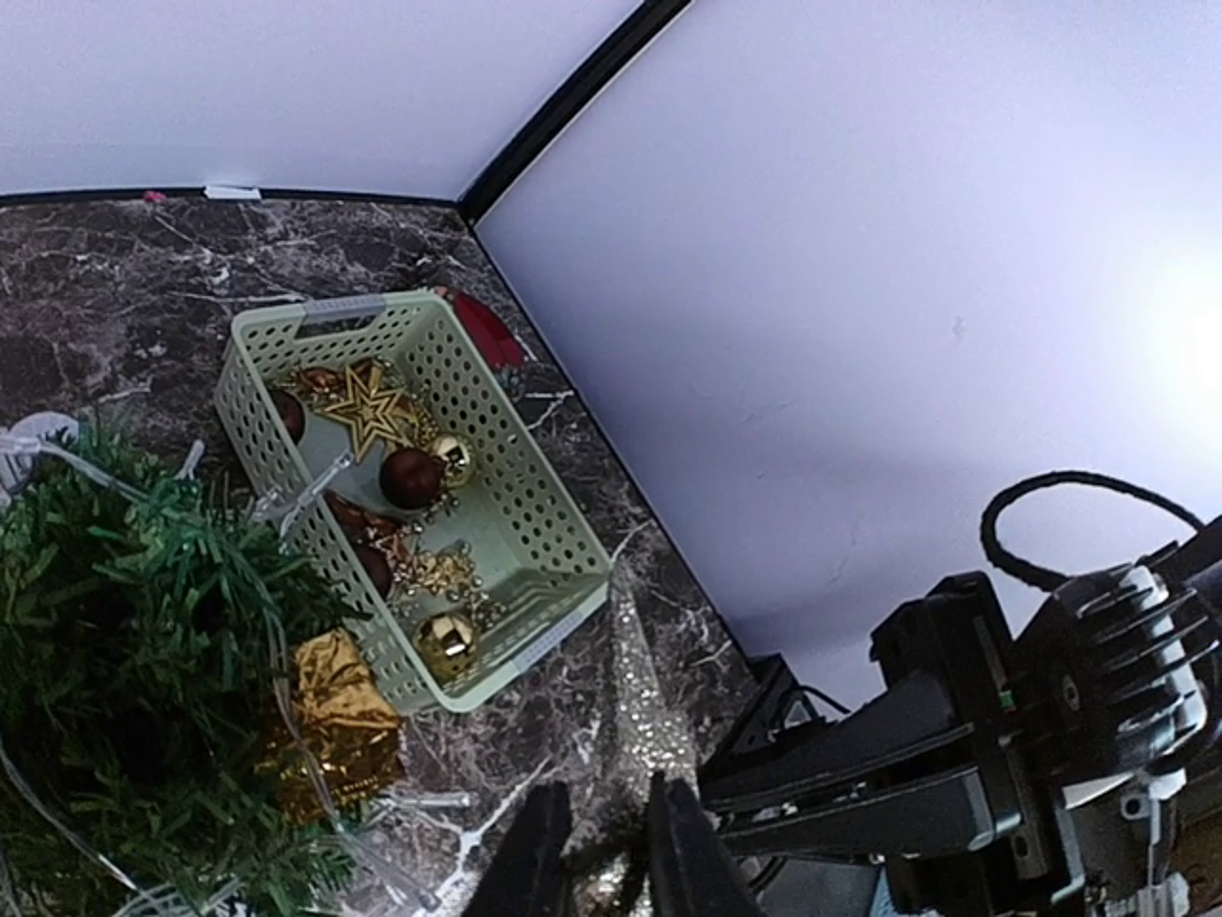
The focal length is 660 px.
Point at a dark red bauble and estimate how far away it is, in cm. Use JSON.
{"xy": [413, 476], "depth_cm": 48.0}
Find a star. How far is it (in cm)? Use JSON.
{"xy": [367, 405], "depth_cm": 52.5}
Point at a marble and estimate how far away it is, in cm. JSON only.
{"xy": [121, 291], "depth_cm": 40.5}
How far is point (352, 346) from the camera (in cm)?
51.2
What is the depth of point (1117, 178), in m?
0.460
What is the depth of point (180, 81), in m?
0.410
